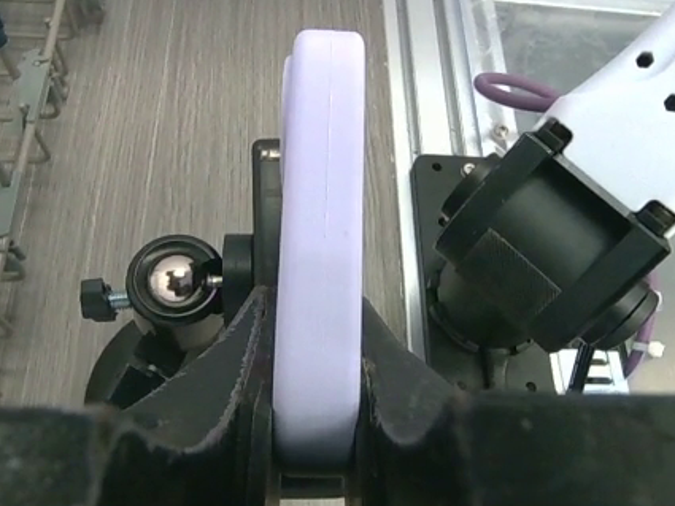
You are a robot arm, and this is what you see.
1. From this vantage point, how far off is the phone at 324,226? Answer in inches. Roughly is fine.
4
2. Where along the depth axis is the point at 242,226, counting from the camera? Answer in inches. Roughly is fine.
15
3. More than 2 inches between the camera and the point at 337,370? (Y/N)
Y.
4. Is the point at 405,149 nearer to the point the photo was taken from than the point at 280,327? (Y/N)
N.
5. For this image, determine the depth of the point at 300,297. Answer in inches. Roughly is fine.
4
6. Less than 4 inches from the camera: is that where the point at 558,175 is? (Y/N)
N.
